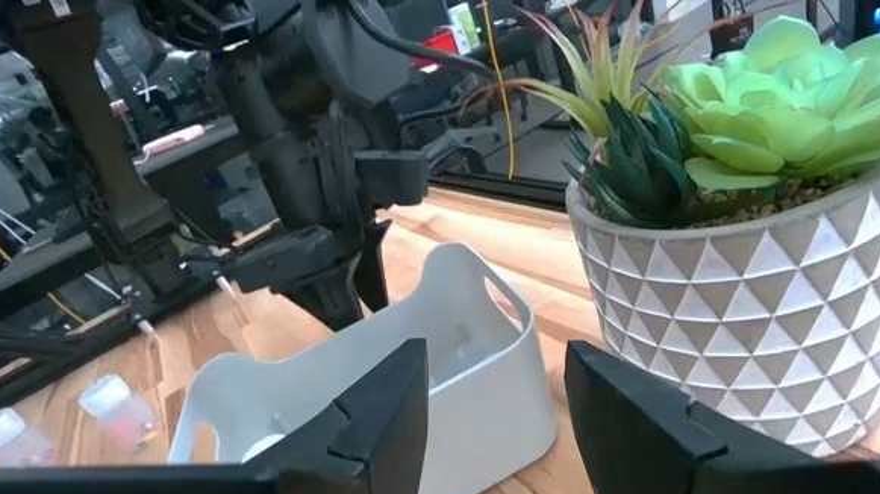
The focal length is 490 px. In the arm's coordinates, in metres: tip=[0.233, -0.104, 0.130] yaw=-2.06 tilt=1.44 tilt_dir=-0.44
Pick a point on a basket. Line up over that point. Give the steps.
Basket: pixel (255, 399)
Spot straight below the gripper: below the image
Offset right in the image ≈ -0.199 m
Offset up in the image ≈ 0.167 m
Image right, in the arm's axes = (cos(yaw), sin(yaw)) = (cos(-2.06), sin(-2.06)) = (-0.470, -0.883)
Image up, in the arm's axes = (-sin(yaw), cos(yaw)) = (0.883, -0.470)
Move = offset right × image right + offset up × image up = -0.199 × (-0.470, -0.883) + 0.167 × (0.883, -0.470) = (0.241, 0.097) m
Goal = tip + move = (0.233, -0.104) + (0.241, 0.097) = (0.474, -0.007) m
Length of the move = √(0.241² + 0.097²) = 0.260 m
Lined up before moving (within 0.02 m)? 0.260 ≥ 0.02, so no
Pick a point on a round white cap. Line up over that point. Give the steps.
Round white cap: pixel (103, 396)
Spot straight below the gripper: below the image
Offset right in the image ≈ -0.356 m
Offset up in the image ≈ 0.218 m
Image right, in the arm's axes = (cos(yaw), sin(yaw)) = (cos(-2.06), sin(-2.06)) = (-0.470, -0.883)
Image up, in the arm's axes = (-sin(yaw), cos(yaw)) = (0.883, -0.470)
Move = offset right × image right + offset up × image up = -0.356 × (-0.470, -0.883) + 0.218 × (0.883, -0.470) = (0.360, 0.212) m
Goal = tip + move = (0.233, -0.104) + (0.360, 0.212) = (0.593, 0.108) m
Length of the move = √(0.360² + 0.212²) = 0.418 m
Lined up before moving (within 0.02 m)? 0.418 ≥ 0.02, so no
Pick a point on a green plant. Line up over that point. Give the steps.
Green plant: pixel (627, 171)
Spot straight below the gripper: below the image
Offset right in the image ≈ 0.054 m
Offset up in the image ≈ 0.091 m
Image right, in the arm's axes = (cos(yaw), sin(yaw)) = (cos(-2.06), sin(-2.06)) = (-0.470, -0.883)
Image up, in the arm's axes = (-sin(yaw), cos(yaw)) = (0.883, -0.470)
Move = offset right × image right + offset up × image up = 0.054 × (-0.470, -0.883) + 0.091 × (0.883, -0.470) = (0.055, -0.090) m
Goal = tip + move = (0.233, -0.104) + (0.055, -0.090) = (0.288, -0.194) m
Length of the move = √(0.055² + (-0.090)²) = 0.105 m
Lined up before moving (within 0.02 m)? 0.105 ≥ 0.02, so no
